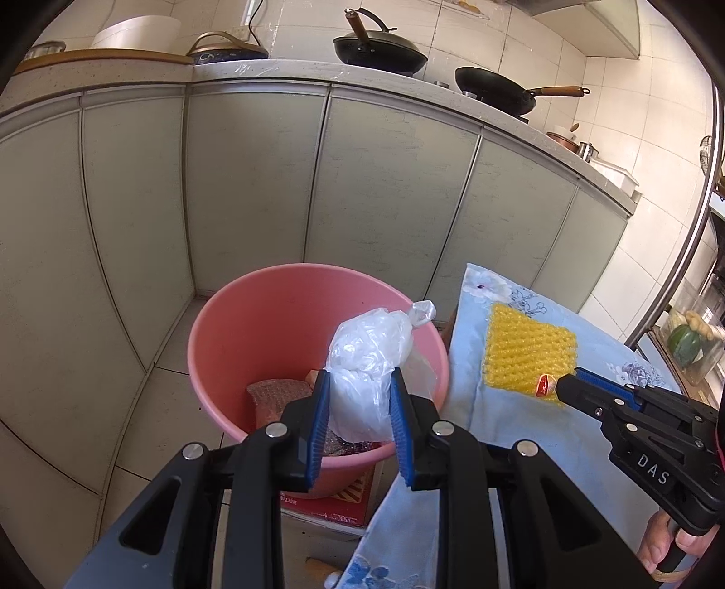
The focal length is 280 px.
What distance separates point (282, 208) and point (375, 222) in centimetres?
25.7

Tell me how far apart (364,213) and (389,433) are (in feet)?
2.231

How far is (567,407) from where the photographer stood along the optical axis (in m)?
0.227

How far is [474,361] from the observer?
24.8 cm

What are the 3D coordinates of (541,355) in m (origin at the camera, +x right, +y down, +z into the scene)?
(0.118, 0.031, 0.153)

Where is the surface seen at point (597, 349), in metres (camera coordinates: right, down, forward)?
(0.376, 0.065, 0.320)

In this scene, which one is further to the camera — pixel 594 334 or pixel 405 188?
pixel 405 188

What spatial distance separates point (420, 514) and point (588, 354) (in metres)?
0.355

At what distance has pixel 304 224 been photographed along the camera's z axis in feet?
2.406

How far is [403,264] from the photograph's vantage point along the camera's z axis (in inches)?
32.53

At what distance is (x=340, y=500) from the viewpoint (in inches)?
12.36

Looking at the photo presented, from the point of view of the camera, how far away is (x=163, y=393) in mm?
585

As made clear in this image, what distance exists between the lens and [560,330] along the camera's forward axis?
16.1 cm

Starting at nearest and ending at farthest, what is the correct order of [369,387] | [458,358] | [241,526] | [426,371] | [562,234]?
[241,526], [369,387], [426,371], [458,358], [562,234]

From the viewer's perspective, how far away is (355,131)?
0.579 m

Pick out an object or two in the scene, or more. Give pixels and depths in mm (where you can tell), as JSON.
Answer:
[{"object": "metal rack", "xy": [686, 254]}, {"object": "knotted white plastic bag", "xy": [369, 358], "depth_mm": 115}, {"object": "pink bucket", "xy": [254, 313], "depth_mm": 287}, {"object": "red box", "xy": [335, 499], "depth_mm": 314}]

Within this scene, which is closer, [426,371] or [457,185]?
[426,371]

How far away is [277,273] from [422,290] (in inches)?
26.18
